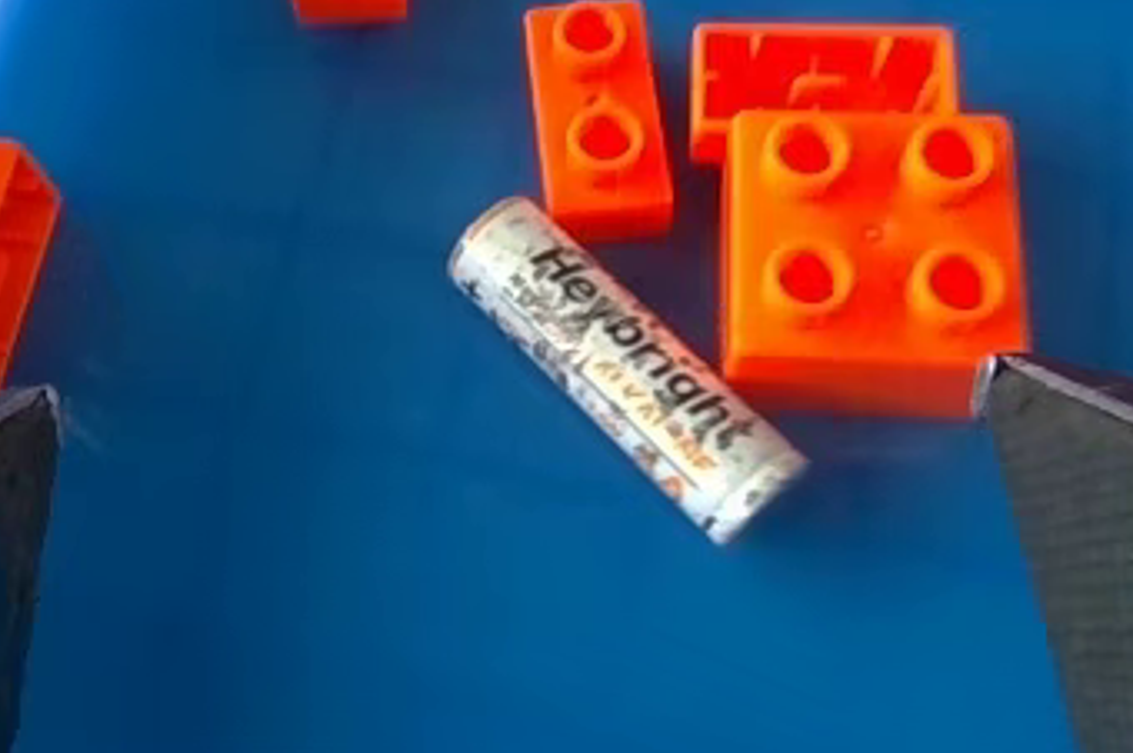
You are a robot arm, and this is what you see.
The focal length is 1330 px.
- Looking at this picture, how long is the battery? Round it.
- Roughly 5 cm.
